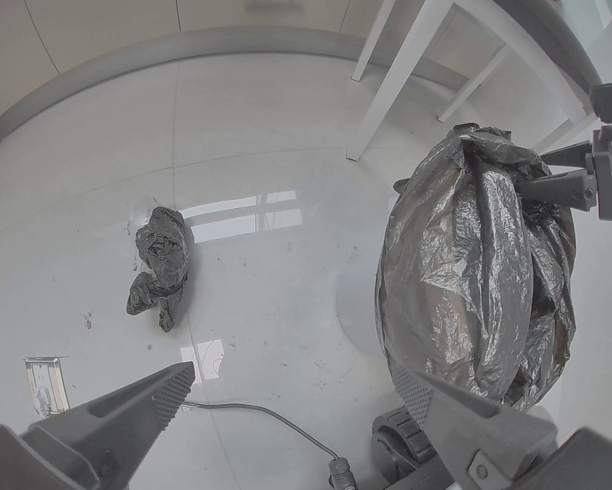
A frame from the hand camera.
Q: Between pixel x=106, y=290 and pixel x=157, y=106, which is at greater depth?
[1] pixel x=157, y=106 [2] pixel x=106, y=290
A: 1
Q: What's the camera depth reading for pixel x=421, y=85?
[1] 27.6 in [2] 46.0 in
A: 1
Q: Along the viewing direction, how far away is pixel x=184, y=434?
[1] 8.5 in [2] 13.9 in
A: 1
